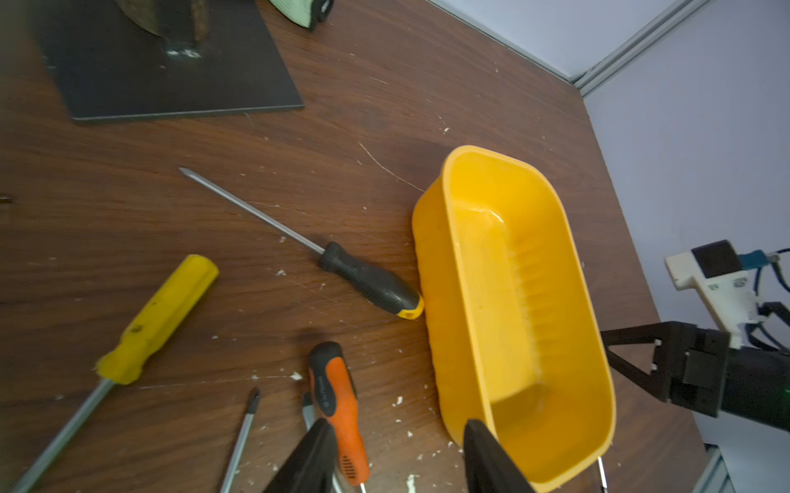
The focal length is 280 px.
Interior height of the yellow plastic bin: 2.3 inches
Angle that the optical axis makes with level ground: 54°
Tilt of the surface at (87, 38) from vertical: 89°
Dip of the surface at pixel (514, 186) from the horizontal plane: 81°
